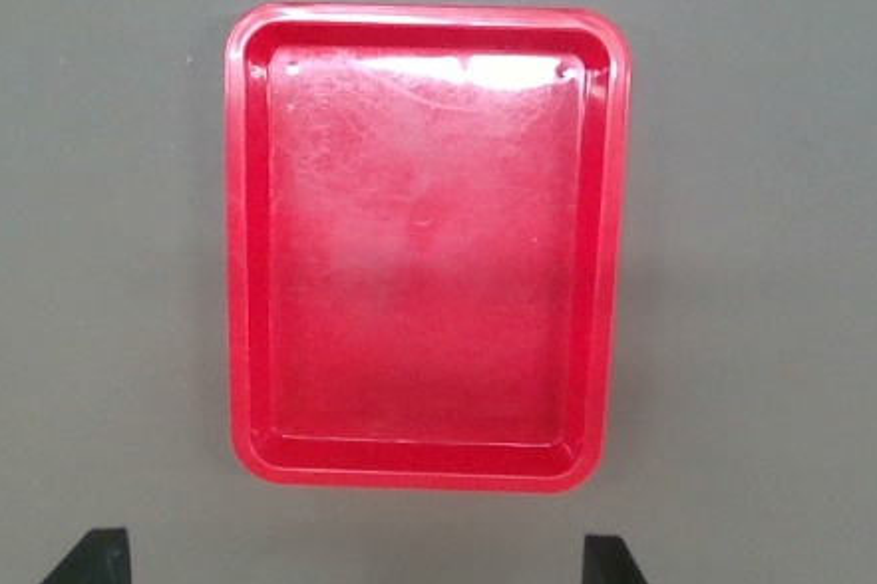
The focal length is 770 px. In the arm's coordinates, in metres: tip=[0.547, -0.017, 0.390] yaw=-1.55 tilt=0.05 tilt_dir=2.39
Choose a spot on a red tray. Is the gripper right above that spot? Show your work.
Red tray: pixel (424, 153)
Going straight down, the gripper lands at: (411, 273)
Error right in the image ~ 0.010 m
Error up in the image ~ 0.085 m
Image right, in the arm's axes = (cos(yaw), sin(yaw)) = (cos(-1.55), sin(-1.55)) = (0.021, -1.000)
Image up, in the arm's axes = (-sin(yaw), cos(yaw)) = (1.000, 0.021)
Move = error right * image right + error up * image up = 0.010 * (0.021, -1.000) + 0.085 * (1.000, 0.021) = (0.085, -0.008) m
Goal = tip + move = (0.547, -0.017) + (0.085, -0.008) = (0.632, -0.025) m
Length of the move = sqrt(0.085**2 + (-0.008)**2) = 0.085 m
Lined up (within 0.02 m)? 0.085 >= 0.02, so no
